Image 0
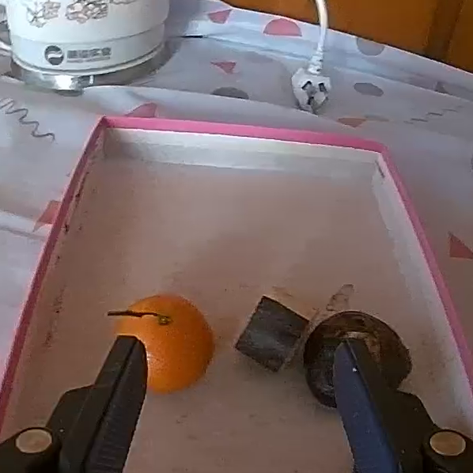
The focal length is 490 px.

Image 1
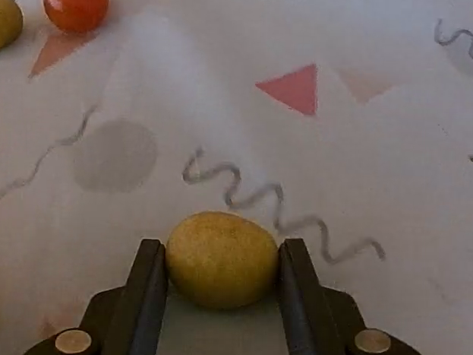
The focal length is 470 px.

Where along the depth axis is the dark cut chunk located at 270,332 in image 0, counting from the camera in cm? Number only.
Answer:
19.0
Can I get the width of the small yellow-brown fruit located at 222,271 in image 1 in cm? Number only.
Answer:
2.8
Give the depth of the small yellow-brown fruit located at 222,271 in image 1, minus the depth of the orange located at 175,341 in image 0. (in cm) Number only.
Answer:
-7.1
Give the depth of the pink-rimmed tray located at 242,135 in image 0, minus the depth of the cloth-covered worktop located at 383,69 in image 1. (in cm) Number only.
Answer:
13.9
